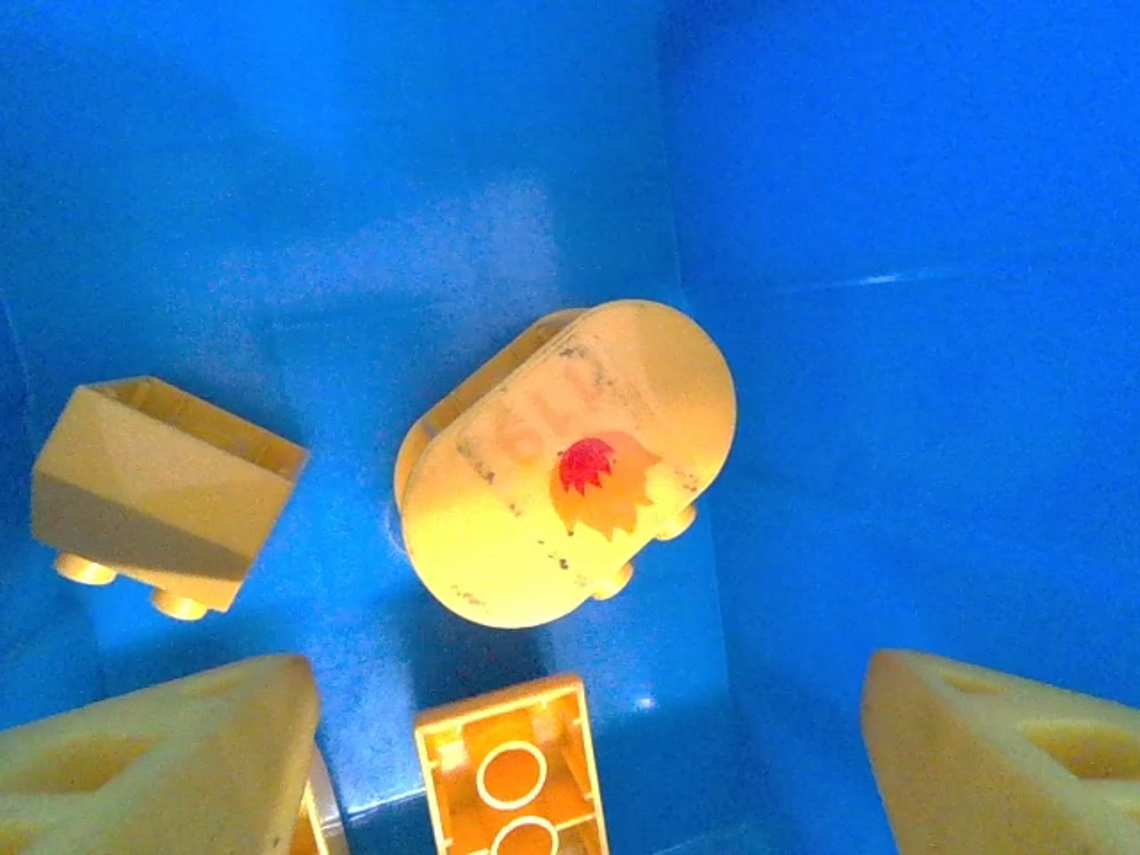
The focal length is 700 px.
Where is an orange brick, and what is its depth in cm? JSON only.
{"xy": [512, 779], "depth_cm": 13.1}
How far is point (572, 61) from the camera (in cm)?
14.0
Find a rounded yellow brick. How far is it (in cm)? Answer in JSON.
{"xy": [570, 464], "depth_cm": 11.6}
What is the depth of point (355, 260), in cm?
13.4
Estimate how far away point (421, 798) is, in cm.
15.1
